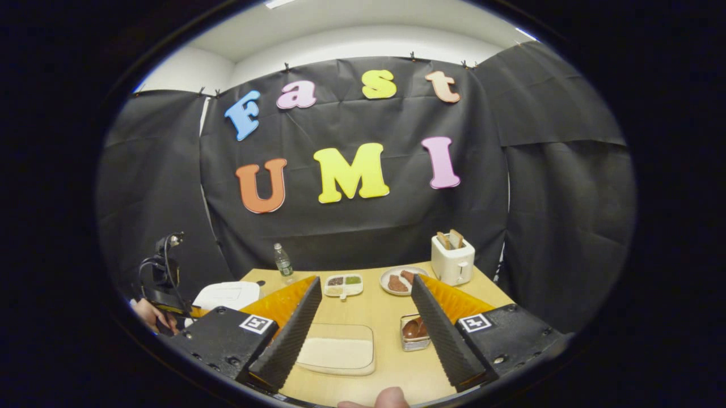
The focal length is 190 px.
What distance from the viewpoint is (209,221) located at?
0.738m

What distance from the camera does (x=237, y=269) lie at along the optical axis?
0.837m

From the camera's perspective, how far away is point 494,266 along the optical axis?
3.054ft

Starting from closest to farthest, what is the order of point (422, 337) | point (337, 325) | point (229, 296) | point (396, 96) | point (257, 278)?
point (422, 337) < point (229, 296) < point (337, 325) < point (257, 278) < point (396, 96)

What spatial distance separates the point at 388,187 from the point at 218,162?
3.165 ft

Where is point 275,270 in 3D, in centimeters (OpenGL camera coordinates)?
(-51.9, -41.3, -91.6)

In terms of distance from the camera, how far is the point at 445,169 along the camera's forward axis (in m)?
0.871

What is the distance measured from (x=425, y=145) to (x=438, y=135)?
0.360ft

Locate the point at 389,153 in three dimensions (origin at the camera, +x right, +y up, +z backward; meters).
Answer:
(0.126, 0.311, -0.878)

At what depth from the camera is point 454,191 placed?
88.1 cm

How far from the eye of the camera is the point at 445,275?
0.569 meters

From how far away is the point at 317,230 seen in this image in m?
0.886

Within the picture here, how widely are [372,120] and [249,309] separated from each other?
0.982 metres

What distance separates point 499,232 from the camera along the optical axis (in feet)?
2.953

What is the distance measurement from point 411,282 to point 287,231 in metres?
0.663

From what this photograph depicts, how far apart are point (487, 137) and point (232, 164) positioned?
1.495 metres

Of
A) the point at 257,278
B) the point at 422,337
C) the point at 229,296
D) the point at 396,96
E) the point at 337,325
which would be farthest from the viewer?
the point at 396,96

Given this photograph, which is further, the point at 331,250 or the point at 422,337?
the point at 331,250

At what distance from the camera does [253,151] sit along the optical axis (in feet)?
2.685

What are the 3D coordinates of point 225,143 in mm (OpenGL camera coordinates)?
(-790, 418, -738)

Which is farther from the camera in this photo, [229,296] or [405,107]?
[405,107]

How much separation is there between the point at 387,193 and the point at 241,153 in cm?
84.5

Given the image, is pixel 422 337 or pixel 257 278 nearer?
pixel 422 337
